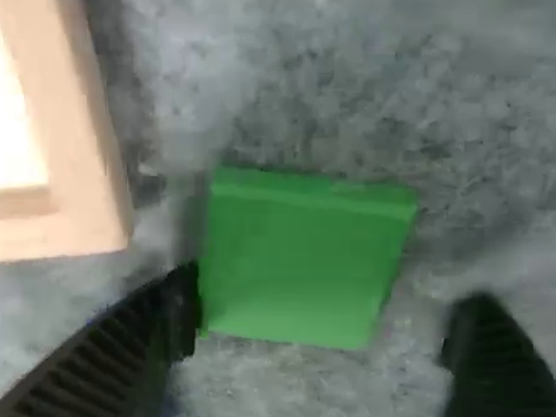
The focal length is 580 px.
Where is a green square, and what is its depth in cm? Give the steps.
Location: (300, 259)
Endpoints: (204, 248), (396, 270)
Size in pixels = √((396 - 204)² + (270 - 248)²) = 193 px
Actual size ≈ 3.4 cm
Depth = focal length · actual size / size in pixels = 580 · 3.4 / 193 = 10.2 cm
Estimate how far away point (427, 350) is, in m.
0.120
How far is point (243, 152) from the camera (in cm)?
10.0
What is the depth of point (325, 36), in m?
0.088
